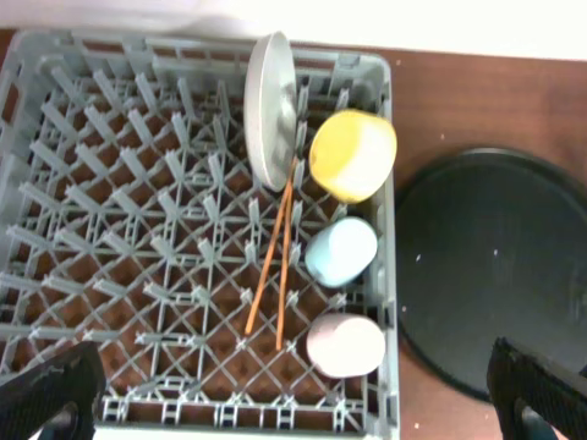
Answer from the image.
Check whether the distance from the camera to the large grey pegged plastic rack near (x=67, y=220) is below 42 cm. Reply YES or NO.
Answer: NO.
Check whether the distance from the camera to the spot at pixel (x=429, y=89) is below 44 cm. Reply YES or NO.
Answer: NO.
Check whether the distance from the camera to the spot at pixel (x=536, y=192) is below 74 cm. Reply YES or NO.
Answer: YES.
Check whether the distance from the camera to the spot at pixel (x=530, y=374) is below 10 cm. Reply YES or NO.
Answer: YES.
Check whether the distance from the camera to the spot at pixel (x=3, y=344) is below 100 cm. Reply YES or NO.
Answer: YES.
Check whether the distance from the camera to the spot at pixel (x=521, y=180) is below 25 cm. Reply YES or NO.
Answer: NO.
